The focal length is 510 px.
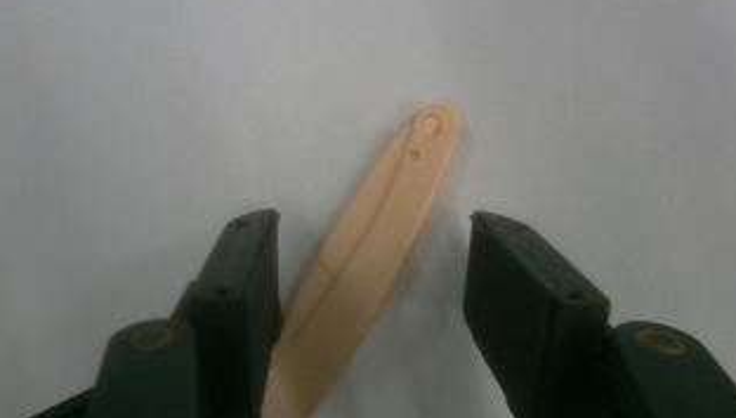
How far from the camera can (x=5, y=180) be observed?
10.6cm

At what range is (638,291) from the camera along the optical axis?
0.120 m

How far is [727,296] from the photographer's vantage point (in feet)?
0.400

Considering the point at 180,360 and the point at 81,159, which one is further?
the point at 81,159

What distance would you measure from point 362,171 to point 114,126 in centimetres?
5.6

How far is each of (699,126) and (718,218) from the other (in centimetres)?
2.1

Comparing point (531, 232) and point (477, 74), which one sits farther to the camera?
point (477, 74)

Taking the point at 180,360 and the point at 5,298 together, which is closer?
the point at 180,360

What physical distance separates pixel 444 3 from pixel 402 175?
0.138 feet

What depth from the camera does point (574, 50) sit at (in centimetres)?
12.1

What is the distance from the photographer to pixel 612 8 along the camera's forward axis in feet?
0.403

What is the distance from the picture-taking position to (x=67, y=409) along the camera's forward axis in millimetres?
59

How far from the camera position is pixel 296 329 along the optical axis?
0.108m

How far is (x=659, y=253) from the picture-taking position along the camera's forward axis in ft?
0.396

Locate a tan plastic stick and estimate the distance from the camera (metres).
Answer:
(359, 275), 0.108 metres

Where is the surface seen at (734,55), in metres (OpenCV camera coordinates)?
(0.084, -0.035, 0.125)

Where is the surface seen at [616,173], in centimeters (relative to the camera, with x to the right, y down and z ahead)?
(5.6, -0.8, 12.1)

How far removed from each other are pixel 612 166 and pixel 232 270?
0.091 meters
